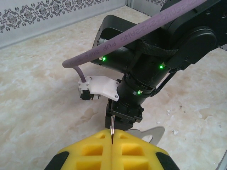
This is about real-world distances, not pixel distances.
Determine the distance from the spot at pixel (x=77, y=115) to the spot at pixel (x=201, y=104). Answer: It comes to 34.0 cm.
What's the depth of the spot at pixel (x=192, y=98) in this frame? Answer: It's roughly 40.1 cm from the lens.
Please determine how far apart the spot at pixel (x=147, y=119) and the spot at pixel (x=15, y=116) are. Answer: Straight line: 33.0 cm.
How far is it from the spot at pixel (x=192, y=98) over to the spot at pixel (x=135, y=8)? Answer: It's about 69.4 cm.
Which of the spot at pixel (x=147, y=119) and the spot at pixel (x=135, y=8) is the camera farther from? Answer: The farther one is the spot at pixel (x=135, y=8).
